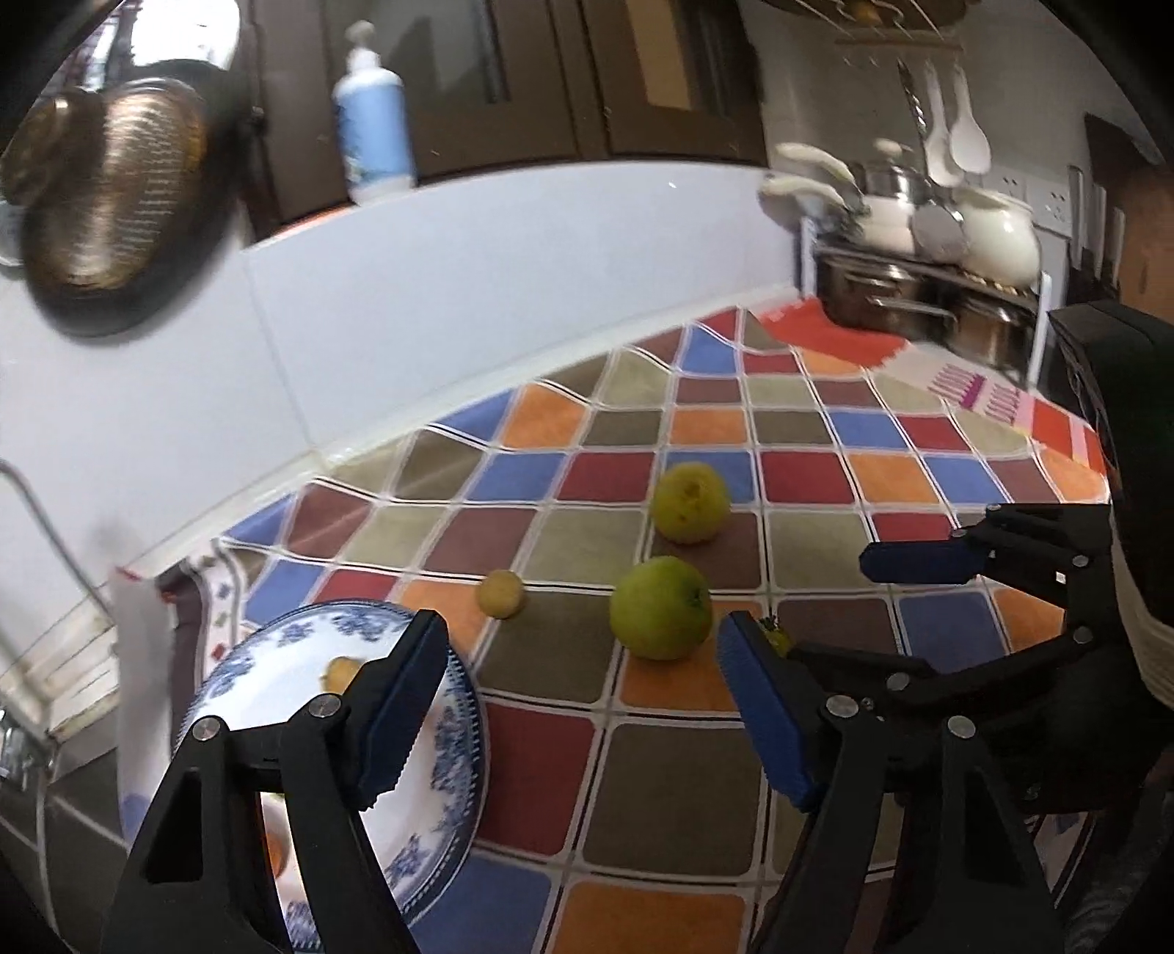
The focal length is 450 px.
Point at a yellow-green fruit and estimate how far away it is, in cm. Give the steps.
Location: (662, 610)
Endpoints: (661, 556), (661, 660)
Size in the image = 660 - 556 = 104 px
Real size ≈ 4.8 cm
Depth = focal length × real size / size in the image = 450 × 4.8 / 104 = 20.8 cm
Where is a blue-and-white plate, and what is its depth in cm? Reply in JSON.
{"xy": [422, 826], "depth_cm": 14.6}
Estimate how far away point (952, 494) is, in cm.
26.3
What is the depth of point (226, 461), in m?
0.296
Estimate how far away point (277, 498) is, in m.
0.319
